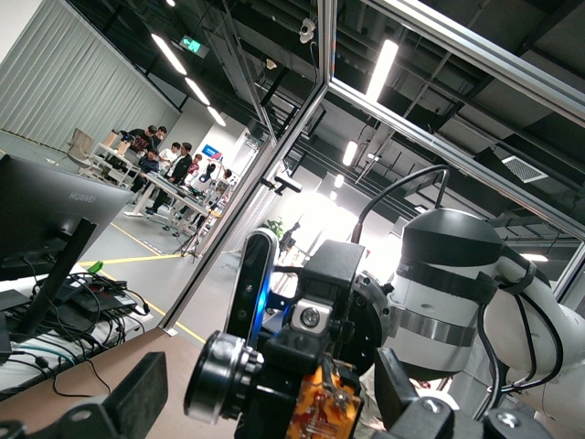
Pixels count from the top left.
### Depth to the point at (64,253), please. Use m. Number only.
0.874

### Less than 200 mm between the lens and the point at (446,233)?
Nope

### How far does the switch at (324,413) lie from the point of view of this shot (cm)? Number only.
14.8

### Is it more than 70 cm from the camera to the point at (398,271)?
Nope

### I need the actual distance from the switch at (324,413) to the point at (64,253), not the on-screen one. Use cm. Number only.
93.4

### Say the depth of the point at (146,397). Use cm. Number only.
12.9

